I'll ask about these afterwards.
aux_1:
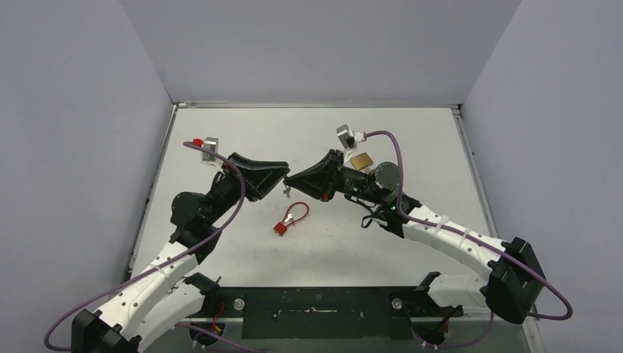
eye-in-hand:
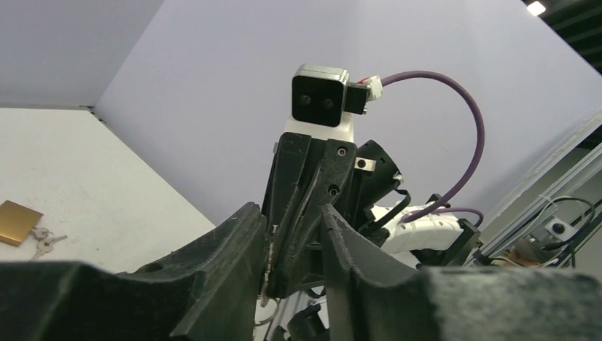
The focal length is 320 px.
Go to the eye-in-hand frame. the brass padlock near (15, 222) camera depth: 0.446 meters
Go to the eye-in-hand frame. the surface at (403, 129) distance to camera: 0.818 meters
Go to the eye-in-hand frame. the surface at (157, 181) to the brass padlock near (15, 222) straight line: 0.365 meters
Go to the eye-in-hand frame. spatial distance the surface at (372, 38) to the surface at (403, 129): 0.241 meters
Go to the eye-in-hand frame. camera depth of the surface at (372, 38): 0.792 meters
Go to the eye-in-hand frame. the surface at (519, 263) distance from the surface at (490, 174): 0.230 meters
